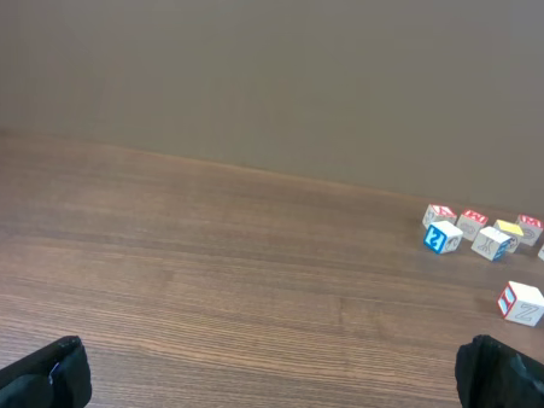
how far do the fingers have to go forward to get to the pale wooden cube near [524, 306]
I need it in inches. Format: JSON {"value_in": 9.4}
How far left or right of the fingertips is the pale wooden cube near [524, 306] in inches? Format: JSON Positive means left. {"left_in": -9.6}
